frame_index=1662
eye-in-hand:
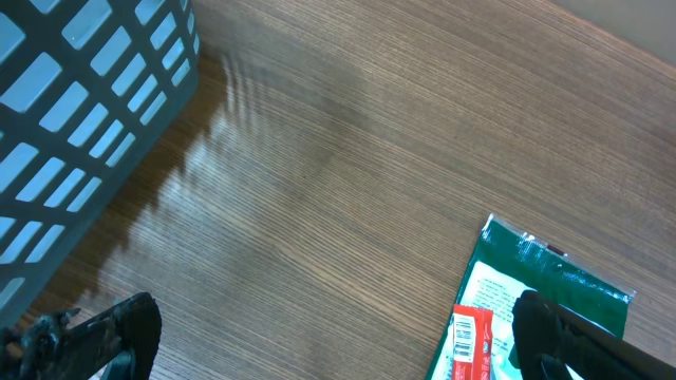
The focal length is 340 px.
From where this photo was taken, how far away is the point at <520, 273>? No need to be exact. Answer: 11 inches
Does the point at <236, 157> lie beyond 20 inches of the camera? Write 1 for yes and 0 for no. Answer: 0
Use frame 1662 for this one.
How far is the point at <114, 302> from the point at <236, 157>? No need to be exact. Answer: 6 inches
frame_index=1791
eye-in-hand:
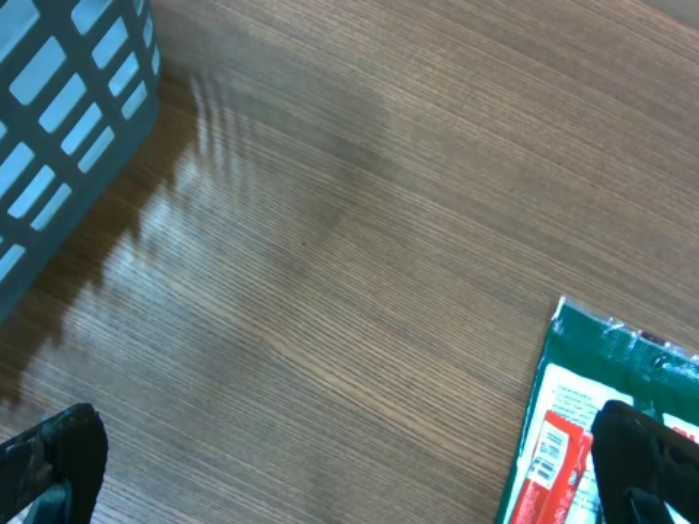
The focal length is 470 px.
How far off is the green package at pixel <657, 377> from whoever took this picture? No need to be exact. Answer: 12 inches
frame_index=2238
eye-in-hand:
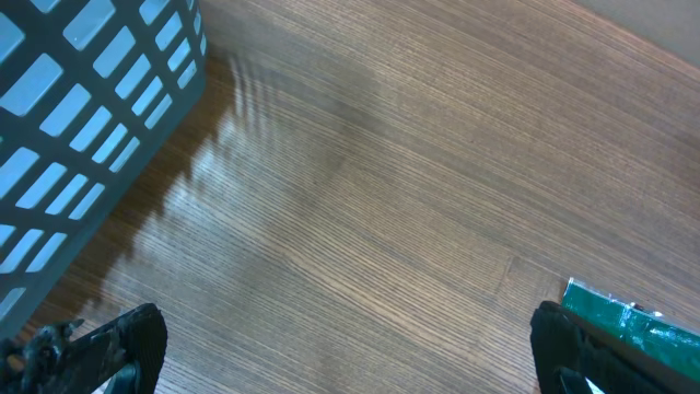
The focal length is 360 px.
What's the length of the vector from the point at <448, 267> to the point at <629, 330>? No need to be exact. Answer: 6 inches
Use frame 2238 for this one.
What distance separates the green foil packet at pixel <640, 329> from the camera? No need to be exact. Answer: 11 inches
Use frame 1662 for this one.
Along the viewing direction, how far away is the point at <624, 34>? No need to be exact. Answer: 15 inches
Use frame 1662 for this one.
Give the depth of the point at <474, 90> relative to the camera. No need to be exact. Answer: 13 inches
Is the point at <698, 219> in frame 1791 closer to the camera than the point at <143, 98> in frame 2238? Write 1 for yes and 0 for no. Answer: 0
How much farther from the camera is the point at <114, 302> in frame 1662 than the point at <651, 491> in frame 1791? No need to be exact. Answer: 7 inches
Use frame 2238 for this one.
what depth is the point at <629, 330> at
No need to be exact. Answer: 11 inches
